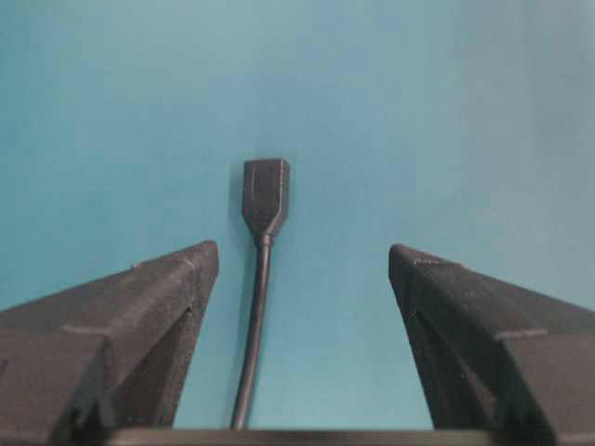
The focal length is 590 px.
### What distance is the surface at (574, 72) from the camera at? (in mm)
243 millimeters

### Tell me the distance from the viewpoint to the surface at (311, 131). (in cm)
24.8 centimeters

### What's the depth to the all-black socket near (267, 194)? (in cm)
23.2 centimeters

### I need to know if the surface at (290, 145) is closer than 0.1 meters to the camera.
Nope

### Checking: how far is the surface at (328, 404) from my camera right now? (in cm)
22.5 centimeters

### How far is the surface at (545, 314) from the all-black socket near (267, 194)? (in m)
0.153 meters

